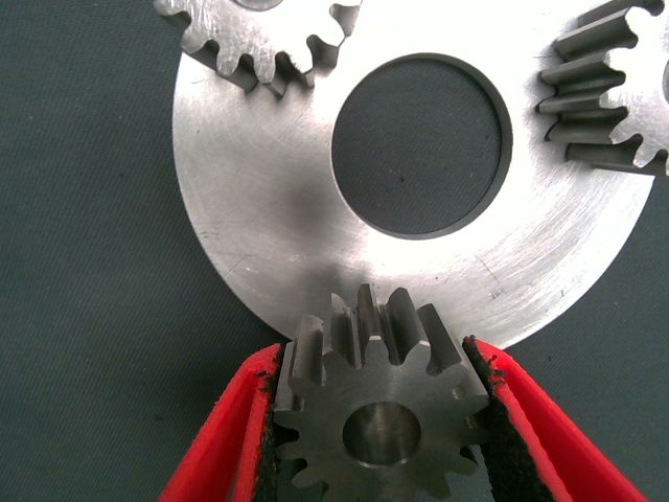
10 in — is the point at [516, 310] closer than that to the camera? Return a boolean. true
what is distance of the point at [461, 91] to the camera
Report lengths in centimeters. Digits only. 11.3
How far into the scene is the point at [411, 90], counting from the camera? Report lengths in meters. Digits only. 0.112
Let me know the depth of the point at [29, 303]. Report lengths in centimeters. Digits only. 12.9
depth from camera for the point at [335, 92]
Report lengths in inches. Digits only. 4.3
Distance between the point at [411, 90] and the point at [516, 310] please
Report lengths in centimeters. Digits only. 7.4
